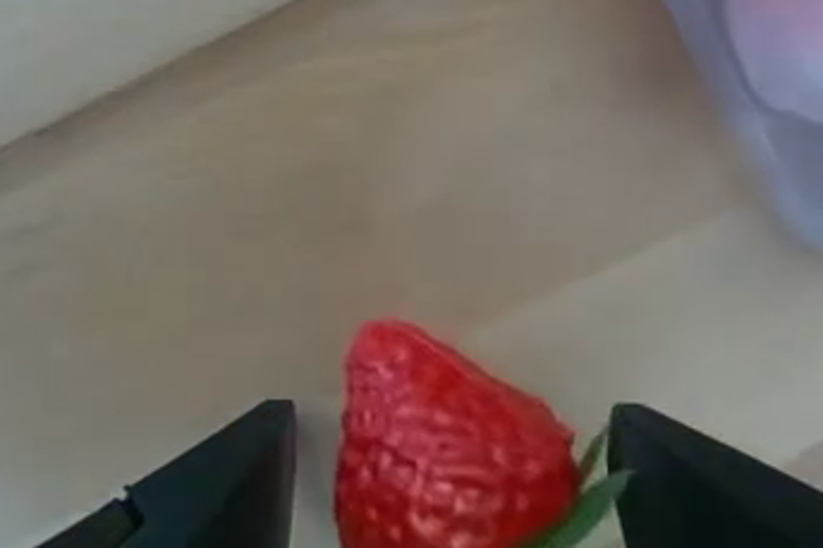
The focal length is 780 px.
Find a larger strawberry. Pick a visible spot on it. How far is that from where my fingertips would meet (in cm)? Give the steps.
Where the fingertips would meet: at (456, 437), depth: about 11.0 cm
Larger strawberry: at (460, 475), depth: about 9.6 cm
Ahead = object depth - fingertip depth = 9.6 - 11.0 = -1.4 cm
Right of the fingertips: about -0.1 cm
Down from the fingertips: about 0.2 cm
Straight-line distance = sqrt(ahead^2 + right^2 + down^2) = sqrt((-1.4)^2 + (-0.1)^2 + 0.2^2) = 1.4 cm
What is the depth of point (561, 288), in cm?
11.6
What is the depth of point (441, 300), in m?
0.113
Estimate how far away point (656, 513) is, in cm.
9.1
